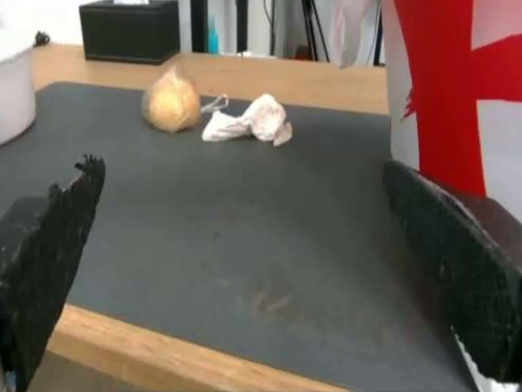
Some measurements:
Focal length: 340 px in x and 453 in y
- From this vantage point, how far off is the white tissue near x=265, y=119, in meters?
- ~0.465 meters.
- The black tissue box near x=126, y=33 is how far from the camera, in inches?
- ~30.5 inches.
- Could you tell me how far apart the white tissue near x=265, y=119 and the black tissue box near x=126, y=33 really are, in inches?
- ~17.7 inches.
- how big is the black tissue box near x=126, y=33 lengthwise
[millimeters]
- ~225 millimeters.
